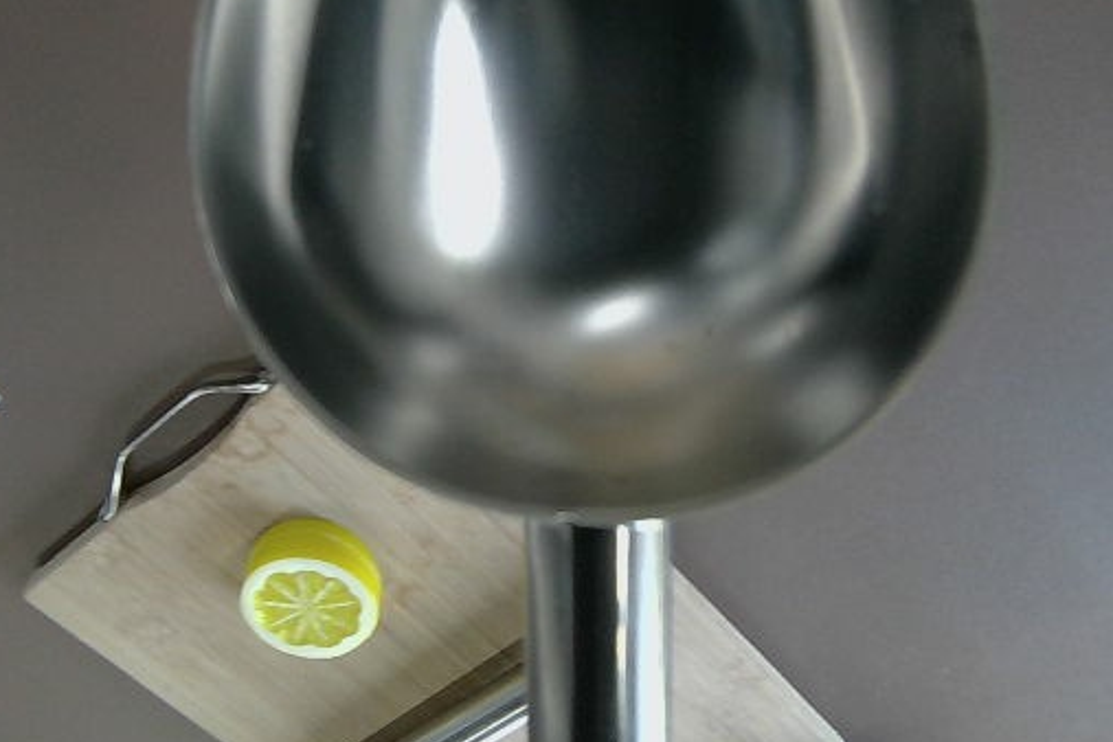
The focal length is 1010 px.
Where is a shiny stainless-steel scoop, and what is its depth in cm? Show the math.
Location: (591, 137)
Edge pixels: (275, 366), (905, 366)
Span in the image = 905 − 275 = 630 px
Real span ≈ 7.9 cm
Distance = focal length × real span ÷ span in the image = 1010 × 7.9 ÷ 630 = 12.7 cm
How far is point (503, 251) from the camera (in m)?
0.120
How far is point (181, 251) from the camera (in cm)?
39.5
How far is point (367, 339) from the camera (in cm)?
12.3
